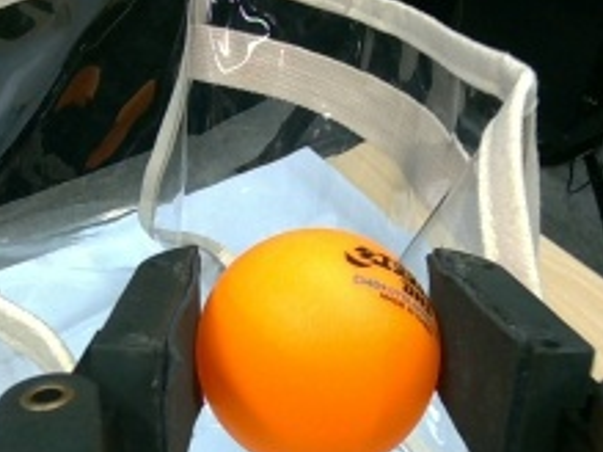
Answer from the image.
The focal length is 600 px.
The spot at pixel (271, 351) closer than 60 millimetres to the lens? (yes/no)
no
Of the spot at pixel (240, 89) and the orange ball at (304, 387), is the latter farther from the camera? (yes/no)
no
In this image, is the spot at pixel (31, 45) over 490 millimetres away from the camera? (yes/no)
no
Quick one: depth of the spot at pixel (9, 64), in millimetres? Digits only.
228
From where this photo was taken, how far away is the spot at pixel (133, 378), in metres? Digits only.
0.070
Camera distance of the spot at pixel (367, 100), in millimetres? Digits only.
261
